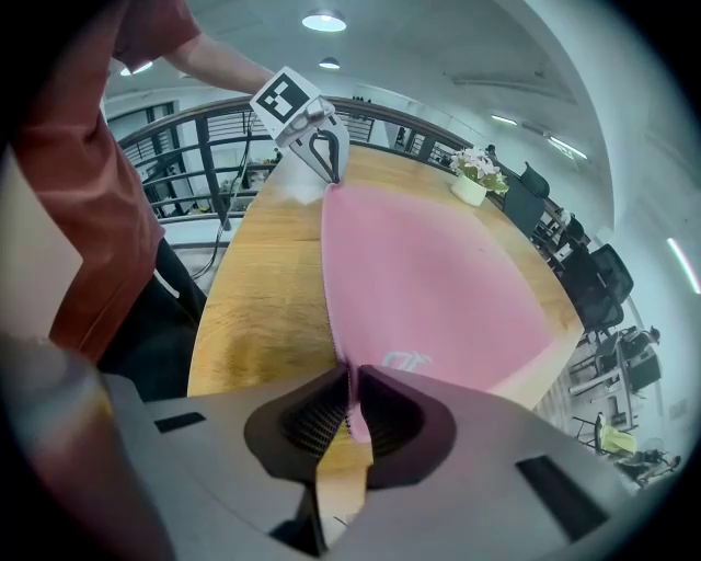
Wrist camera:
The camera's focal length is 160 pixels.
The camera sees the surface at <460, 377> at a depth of 13.3 centimeters.
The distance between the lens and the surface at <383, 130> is 381.6 centimeters.
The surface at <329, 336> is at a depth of 13.9 centimeters.
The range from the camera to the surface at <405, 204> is 32.0 centimeters.
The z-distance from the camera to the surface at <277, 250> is 18.3 centimeters.
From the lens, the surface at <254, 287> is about 14.9 centimeters away.
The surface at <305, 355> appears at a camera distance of 12.5 centimeters.
